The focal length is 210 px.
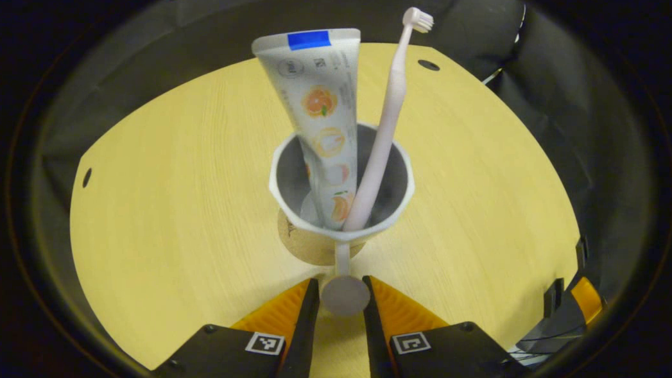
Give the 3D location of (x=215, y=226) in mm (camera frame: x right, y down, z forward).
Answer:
(-131, 45, 189)

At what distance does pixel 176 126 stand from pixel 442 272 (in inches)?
17.41

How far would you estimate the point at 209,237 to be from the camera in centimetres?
18.3

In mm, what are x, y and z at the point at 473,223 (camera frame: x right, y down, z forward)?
(170, 47, 206)

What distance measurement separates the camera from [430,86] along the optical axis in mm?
316

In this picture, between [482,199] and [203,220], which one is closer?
[203,220]

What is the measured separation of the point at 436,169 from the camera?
9.20 inches

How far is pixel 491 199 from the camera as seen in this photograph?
22.1 centimetres

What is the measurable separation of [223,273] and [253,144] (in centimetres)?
17.4

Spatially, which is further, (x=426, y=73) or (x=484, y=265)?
(x=426, y=73)

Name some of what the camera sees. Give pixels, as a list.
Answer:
- round cork coaster (305, 247)
- toothpaste tube (318, 109)
- white cup (392, 186)
- wooden desktop (174, 205)
- pale toothbrush (389, 112)

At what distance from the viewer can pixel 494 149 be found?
26.4 centimetres

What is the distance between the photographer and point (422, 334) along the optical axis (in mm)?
60

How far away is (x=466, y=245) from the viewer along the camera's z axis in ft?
0.63

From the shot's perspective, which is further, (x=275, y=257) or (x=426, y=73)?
(x=426, y=73)

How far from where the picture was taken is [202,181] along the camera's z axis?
0.21 m

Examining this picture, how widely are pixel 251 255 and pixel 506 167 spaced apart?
0.39m

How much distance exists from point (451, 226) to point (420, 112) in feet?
0.65
